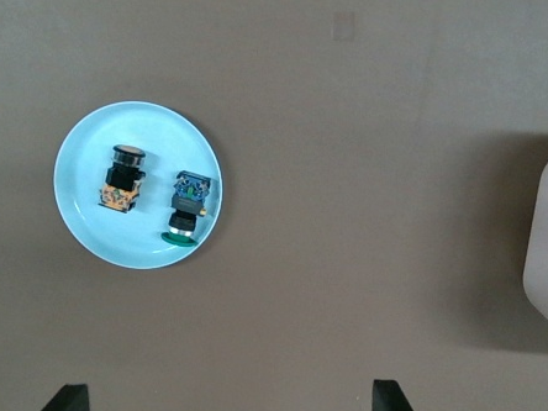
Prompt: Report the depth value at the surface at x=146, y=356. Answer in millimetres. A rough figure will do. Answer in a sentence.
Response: Along the camera's viewing axis, the surface at x=146, y=356 is 576mm out.

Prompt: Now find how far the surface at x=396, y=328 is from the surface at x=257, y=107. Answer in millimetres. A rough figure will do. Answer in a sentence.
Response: In the real scene, the surface at x=257, y=107 and the surface at x=396, y=328 are separated by 302mm, point to point.

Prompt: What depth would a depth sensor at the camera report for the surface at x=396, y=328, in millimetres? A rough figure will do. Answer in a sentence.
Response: The range from the camera to the surface at x=396, y=328 is 564mm.

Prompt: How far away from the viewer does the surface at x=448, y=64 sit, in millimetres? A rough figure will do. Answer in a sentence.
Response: The z-distance from the camera to the surface at x=448, y=64 is 506mm.

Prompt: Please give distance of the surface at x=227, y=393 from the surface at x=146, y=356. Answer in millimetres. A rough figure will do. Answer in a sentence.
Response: The direct distance between the surface at x=227, y=393 and the surface at x=146, y=356 works out to 110mm.

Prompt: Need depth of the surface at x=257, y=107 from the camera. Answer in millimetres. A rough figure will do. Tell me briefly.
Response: Measured from the camera, the surface at x=257, y=107 is 517mm away.

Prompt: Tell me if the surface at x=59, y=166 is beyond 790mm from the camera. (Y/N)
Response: N

